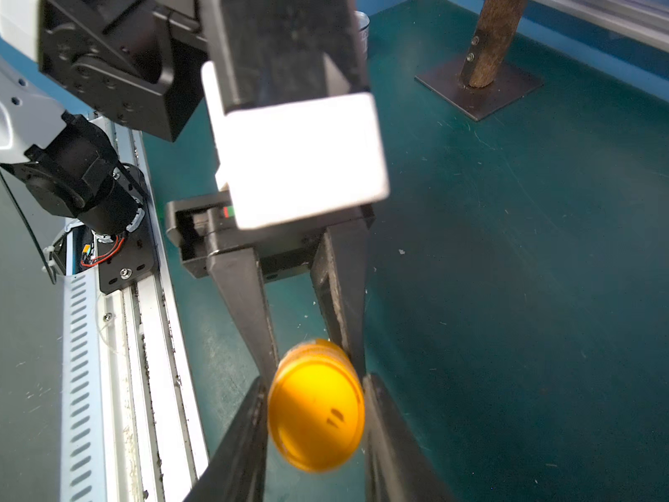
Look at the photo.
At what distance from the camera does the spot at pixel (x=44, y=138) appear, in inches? 9.3 in
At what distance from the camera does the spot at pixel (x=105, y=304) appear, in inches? 12.9 in
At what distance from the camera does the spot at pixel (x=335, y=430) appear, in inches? 3.6 in
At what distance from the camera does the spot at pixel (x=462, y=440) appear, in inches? 10.1 in
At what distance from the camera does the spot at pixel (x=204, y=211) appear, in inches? 5.0 in
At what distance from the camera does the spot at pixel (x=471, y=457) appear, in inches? 9.9 in
